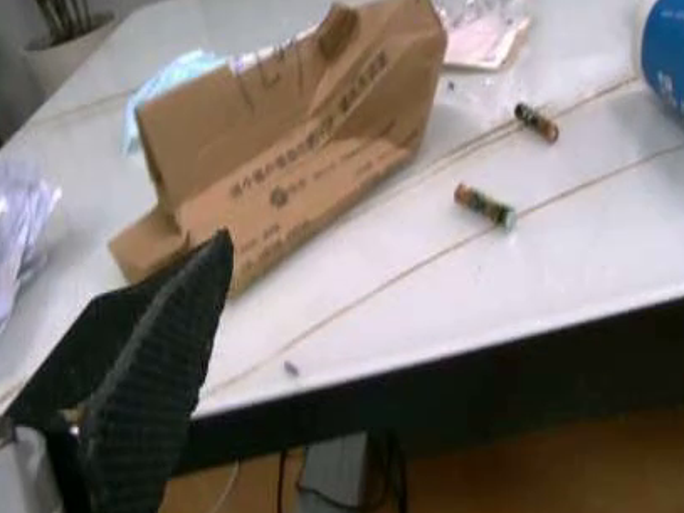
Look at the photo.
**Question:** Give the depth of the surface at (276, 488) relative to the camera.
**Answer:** Depth: 126.1cm.

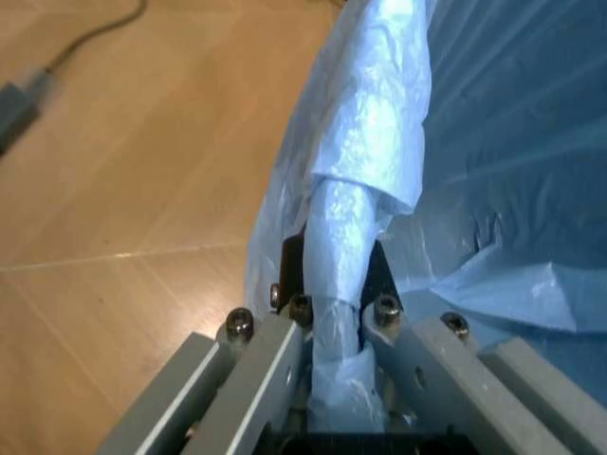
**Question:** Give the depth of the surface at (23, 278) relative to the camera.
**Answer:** Depth: 47.8cm.

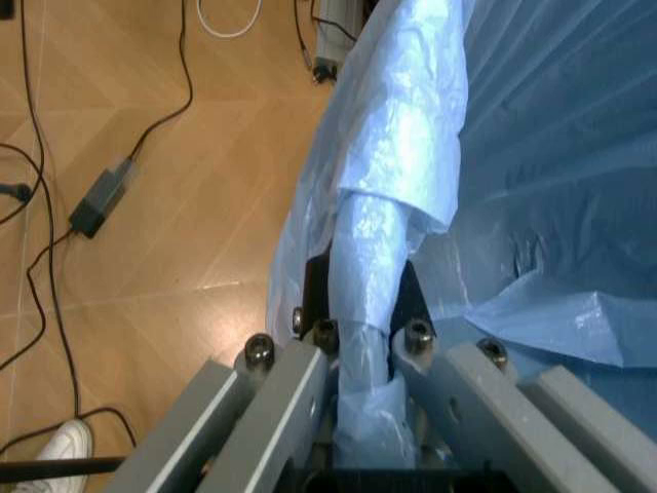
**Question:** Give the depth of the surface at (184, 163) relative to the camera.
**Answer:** Depth: 88.6cm.

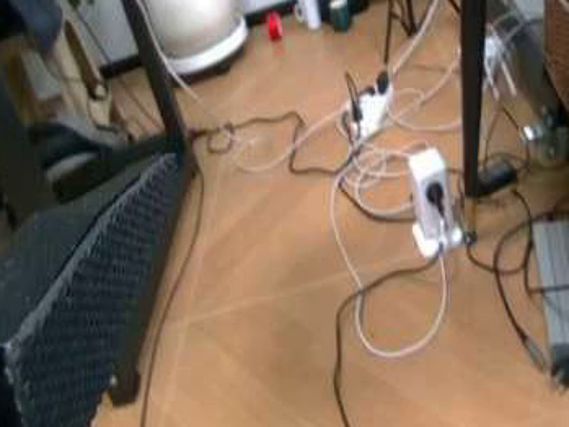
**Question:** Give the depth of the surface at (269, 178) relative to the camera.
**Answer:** Depth: 163.6cm.

